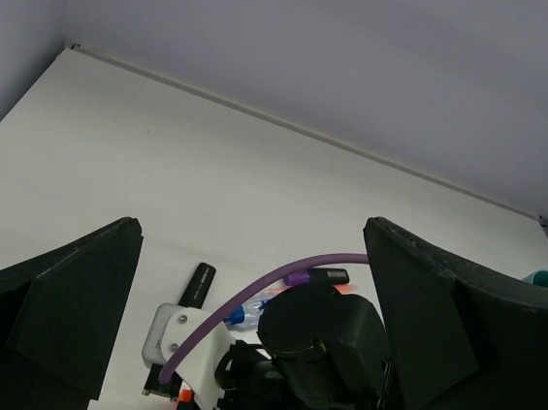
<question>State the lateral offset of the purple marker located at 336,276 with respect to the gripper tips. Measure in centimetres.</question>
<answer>right 10.7</answer>
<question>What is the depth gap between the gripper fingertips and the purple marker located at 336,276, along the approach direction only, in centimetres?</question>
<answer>15.7</answer>
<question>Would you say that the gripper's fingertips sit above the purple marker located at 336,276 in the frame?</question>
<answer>yes</answer>
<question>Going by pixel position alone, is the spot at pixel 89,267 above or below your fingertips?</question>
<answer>below</answer>
